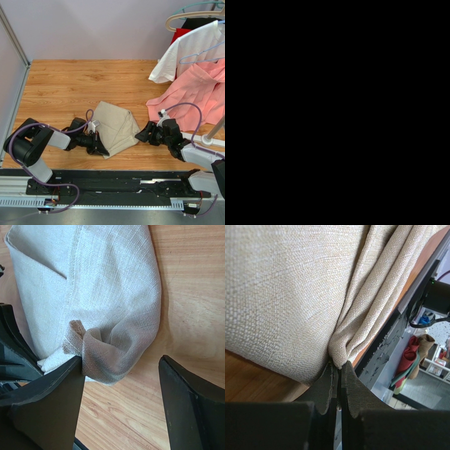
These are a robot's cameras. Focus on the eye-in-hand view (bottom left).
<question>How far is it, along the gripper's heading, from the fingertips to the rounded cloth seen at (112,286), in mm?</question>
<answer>approx. 69 millimetres</answer>
